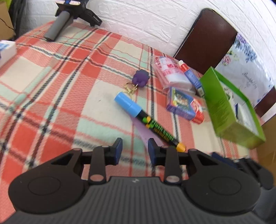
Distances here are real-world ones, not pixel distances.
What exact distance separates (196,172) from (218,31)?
1.635 feet

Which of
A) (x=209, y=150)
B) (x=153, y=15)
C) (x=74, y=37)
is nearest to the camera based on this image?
(x=209, y=150)

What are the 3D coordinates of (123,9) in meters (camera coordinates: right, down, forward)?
(-0.041, -0.353, 0.331)

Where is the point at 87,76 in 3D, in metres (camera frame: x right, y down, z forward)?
(-0.086, -0.064, 0.211)

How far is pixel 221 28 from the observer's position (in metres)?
0.310

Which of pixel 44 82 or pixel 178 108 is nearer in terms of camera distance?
pixel 44 82

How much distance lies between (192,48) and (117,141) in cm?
44.7

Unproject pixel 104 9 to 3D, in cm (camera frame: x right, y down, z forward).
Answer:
(-10.8, -36.1, 33.0)

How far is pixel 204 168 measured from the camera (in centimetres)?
6.4

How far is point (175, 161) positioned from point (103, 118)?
0.125 meters

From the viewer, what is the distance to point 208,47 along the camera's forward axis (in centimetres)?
38.2

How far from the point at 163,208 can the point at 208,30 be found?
50.9 centimetres

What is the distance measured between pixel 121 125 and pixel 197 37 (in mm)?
420

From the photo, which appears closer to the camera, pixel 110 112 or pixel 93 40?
pixel 110 112

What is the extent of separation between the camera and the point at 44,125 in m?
0.133

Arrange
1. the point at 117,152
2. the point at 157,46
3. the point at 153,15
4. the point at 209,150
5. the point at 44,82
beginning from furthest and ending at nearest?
1. the point at 157,46
2. the point at 153,15
3. the point at 209,150
4. the point at 44,82
5. the point at 117,152

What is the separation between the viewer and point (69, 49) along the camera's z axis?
9.36 inches

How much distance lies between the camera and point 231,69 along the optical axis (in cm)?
42.2

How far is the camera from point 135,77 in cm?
23.8

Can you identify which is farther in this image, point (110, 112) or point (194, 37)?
point (194, 37)

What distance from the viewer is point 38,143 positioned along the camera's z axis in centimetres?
11.6

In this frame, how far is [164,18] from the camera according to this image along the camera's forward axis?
1.132 ft

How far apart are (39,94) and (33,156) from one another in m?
0.097
